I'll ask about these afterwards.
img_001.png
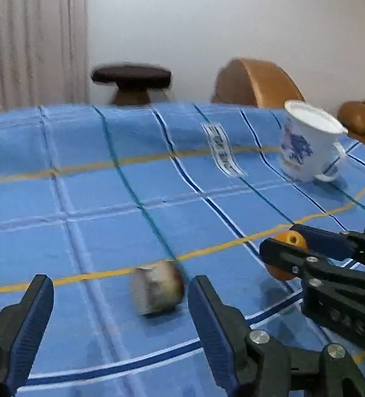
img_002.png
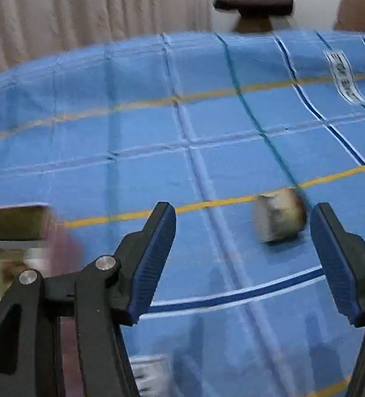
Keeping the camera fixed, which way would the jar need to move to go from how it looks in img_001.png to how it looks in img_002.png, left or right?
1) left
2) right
2
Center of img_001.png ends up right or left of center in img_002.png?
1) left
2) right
2
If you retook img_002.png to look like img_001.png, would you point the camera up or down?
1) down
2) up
2
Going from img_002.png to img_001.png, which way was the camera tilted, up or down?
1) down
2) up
2
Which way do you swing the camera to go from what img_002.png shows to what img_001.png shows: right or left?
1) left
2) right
2
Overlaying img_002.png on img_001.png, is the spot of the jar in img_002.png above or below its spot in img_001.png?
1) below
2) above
2
